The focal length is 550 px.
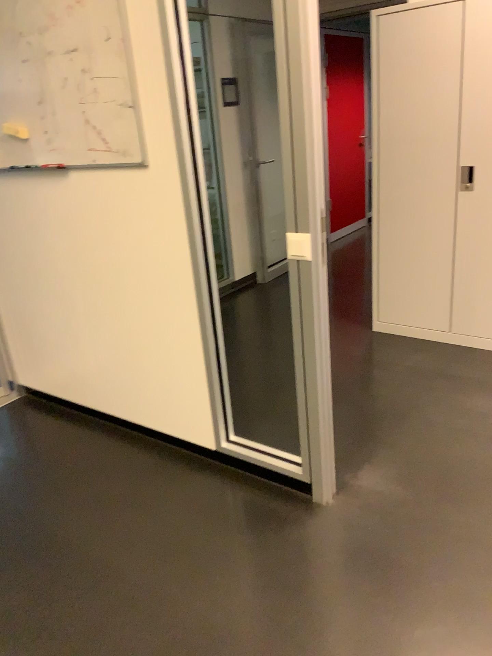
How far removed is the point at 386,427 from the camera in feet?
8.35

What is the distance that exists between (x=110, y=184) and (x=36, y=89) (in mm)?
498

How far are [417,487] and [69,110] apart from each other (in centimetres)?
202

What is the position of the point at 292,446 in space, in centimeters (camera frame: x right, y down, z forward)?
(21, 55, 241)

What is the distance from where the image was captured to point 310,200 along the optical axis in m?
1.72

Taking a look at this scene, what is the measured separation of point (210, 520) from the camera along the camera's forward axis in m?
2.07

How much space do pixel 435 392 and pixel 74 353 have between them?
1860 millimetres

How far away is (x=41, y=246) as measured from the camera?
2.68m

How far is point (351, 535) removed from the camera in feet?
6.34

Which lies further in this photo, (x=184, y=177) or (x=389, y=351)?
(x=389, y=351)

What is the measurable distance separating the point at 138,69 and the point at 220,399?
132 cm

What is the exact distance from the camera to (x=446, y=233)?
124 inches

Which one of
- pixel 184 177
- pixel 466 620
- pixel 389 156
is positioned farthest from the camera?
pixel 389 156

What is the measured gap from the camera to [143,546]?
199cm

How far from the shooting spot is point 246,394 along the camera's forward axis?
2.97 meters

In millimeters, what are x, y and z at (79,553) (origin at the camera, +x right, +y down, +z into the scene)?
(-599, 843, 1981)

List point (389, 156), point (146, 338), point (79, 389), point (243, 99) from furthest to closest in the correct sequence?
point (243, 99), point (389, 156), point (79, 389), point (146, 338)

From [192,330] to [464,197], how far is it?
6.00ft

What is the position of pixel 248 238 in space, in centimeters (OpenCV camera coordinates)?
(3, -74, 490)

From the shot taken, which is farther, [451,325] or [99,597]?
[451,325]

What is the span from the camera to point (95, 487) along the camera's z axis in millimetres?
2332

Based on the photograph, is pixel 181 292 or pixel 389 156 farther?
pixel 389 156

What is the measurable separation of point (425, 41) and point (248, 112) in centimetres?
192
